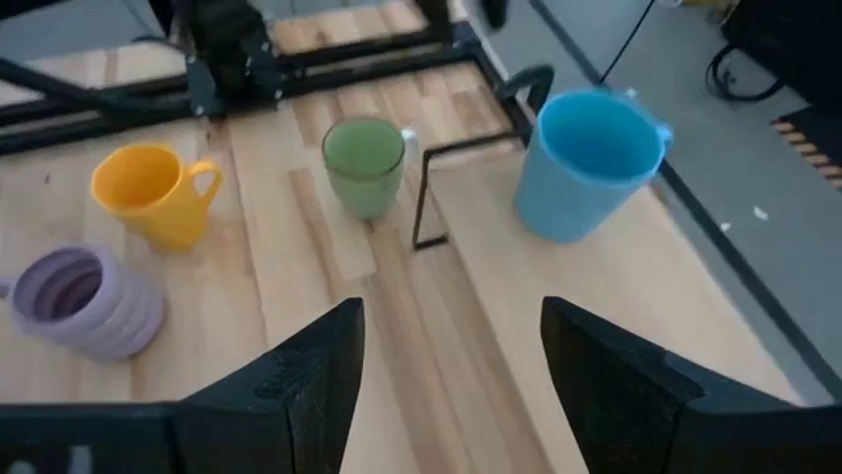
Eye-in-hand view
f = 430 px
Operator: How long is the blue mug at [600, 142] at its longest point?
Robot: Approx. 12.1 cm
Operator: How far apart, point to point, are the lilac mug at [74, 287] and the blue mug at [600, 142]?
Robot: Approx. 49.3 cm
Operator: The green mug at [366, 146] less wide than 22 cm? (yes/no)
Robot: Yes
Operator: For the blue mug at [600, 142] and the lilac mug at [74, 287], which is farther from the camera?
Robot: The lilac mug
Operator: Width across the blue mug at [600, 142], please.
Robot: Approx. 7.7 cm
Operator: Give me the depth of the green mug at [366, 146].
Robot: Approx. 48.8 cm
